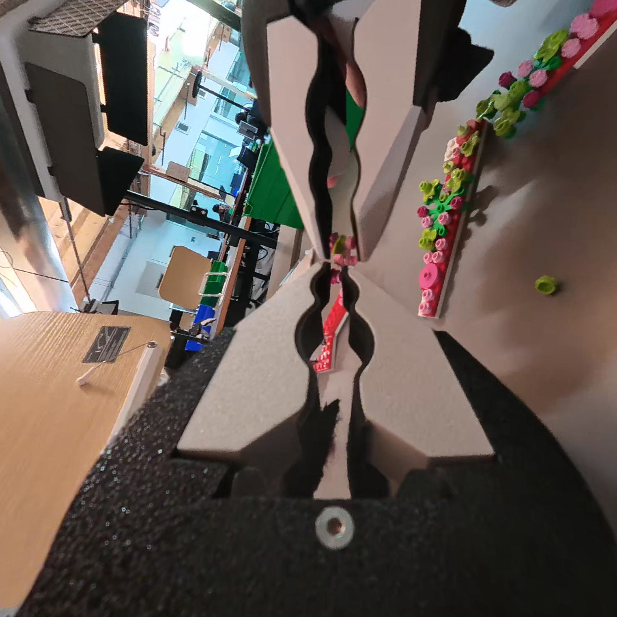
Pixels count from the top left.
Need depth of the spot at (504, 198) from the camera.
Approximately 16.8 cm.
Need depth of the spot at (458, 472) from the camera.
Approximately 6.0 cm.
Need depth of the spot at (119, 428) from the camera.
Approximately 38.2 cm.
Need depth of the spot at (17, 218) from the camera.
Approximately 341.3 cm.
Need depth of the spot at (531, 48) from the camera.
Approximately 17.9 cm.
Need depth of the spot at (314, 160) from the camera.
Approximately 14.3 cm.
